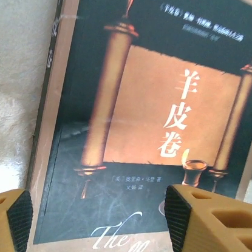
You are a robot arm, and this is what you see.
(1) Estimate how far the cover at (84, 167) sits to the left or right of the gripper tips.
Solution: 0.005 metres left.
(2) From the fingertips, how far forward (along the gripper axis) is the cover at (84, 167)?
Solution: 0.020 metres.
